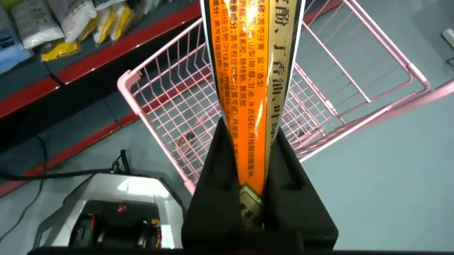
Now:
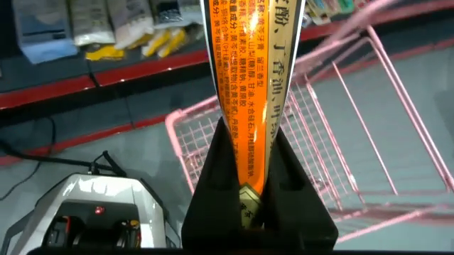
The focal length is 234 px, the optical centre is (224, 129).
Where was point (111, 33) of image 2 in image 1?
[58, 28]
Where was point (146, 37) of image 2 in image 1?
[92, 22]
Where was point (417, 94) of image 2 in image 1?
[391, 19]
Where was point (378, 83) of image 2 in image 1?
[349, 19]
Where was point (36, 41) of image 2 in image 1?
out of view
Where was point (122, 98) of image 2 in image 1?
[100, 100]
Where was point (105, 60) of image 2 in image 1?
[62, 57]
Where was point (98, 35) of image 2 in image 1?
[46, 34]
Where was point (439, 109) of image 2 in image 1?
[417, 28]
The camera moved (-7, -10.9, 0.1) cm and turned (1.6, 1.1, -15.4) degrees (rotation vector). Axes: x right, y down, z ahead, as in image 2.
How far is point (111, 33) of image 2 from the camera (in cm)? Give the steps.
Match in image 1: (58, 28)
Lens distortion: small
Corrected for the turn = (58, 28) rotated by (-1.6, -1.1, 15.4) degrees = (86, -6)
Shift in y = -6 − 33 = -39 px
Pixels from centre = -6 − 129 = -135 px
Depth = (focal length × move down − pixels from centre × move ahead) ÷ shift = (234 × (-10.9) − (-135) × 0.1) ÷ (-39) = (-2550.6 − (-13.5)) ÷ (-39) = -2537.1 ÷ (-39) = 65.1 cm
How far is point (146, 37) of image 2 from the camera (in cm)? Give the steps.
Match in image 1: (92, 22)
Lens distortion: small
Corrected for the turn = (92, 22) rotated by (-1.6, -1.1, 15.4) degrees = (120, -3)
Shift in y = -3 − 37 = -40 px
Pixels from centre = -3 − 129 = -132 px
Depth = (focal length × move down − pixels from centre × move ahead) ÷ shift = (234 × (-10.9) − (-132) × 0.1) ÷ (-40) = (-2550.6 − (-13.2)) ÷ (-40) = -2537.4 ÷ (-40) = 63.4 cm
